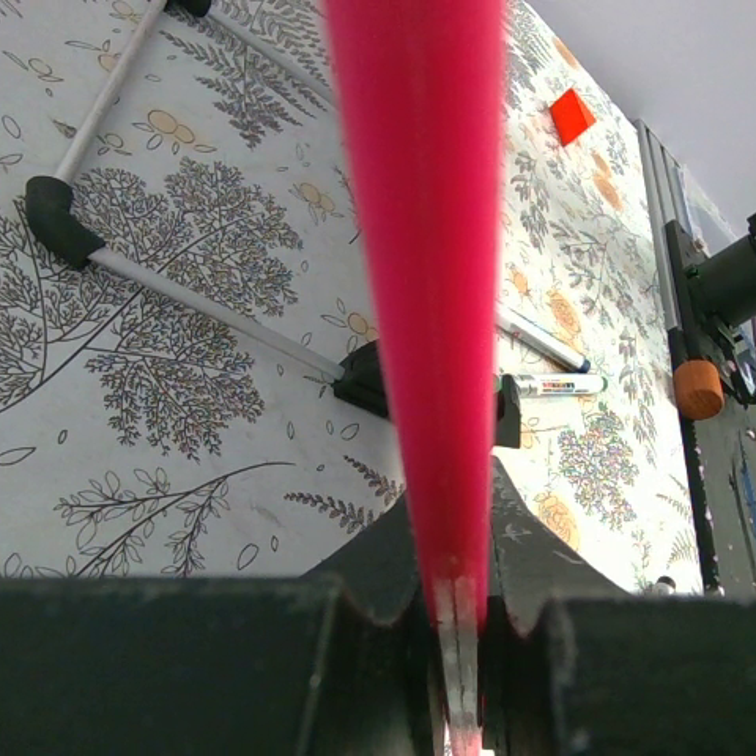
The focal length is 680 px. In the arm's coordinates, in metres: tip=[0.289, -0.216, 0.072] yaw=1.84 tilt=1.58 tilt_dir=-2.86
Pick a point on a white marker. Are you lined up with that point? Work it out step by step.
White marker: at (558, 385)
Where the gripper would land if it went straight down: (298, 570)
Offset right in the image ~ 0.118 m
Offset up in the image ~ 0.135 m
Image right, in the arm's axes = (cos(yaw), sin(yaw)) = (cos(1.84), sin(1.84)) = (-0.266, 0.964)
Image up, in the arm's axes = (-sin(yaw), cos(yaw)) = (-0.964, -0.266)
Move = offset right * image right + offset up * image up = 0.118 * (-0.266, 0.964) + 0.135 * (-0.964, -0.266) = (-0.162, 0.078) m
Target = tip + move = (0.289, -0.216) + (-0.162, 0.078) = (0.127, -0.138) m
Distance to move = sqrt((-0.162)**2 + 0.078**2) = 0.180 m
Lined up (within 0.02 m)? 0.180 >= 0.02, so no
